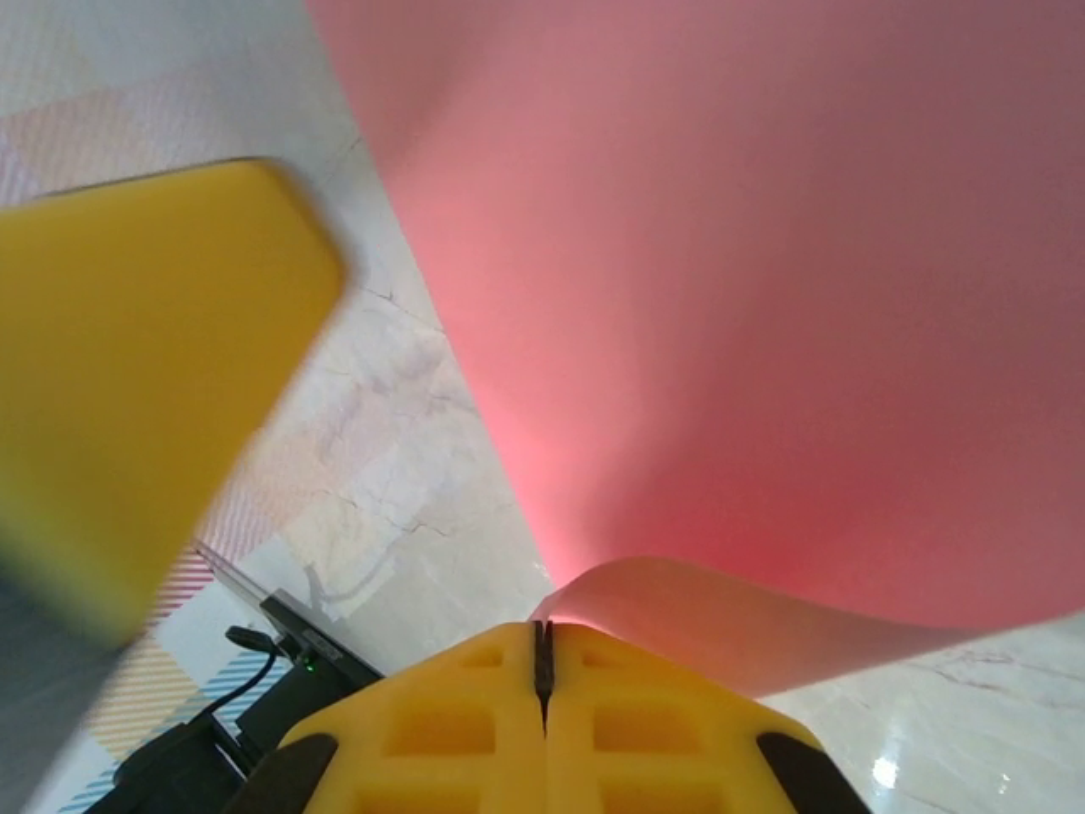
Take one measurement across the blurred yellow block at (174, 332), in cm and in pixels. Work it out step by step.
Real size ~ 3.3 cm
Opposite edges: (174, 172), (174, 567)
Size in pixels = 567 - 172 = 395 px
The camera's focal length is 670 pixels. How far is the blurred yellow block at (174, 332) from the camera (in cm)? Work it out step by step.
Distance = focal length * real size / size in pixels = 670 * 3.3 / 395 = 5.6 cm
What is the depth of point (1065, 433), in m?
0.060
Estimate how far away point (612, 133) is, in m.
0.075
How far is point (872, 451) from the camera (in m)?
0.074
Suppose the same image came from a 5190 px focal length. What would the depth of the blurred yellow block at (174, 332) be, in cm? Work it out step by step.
Distance = focal length * real size / size in pixels = 5190 * 3.3 / 395 = 43.4 cm
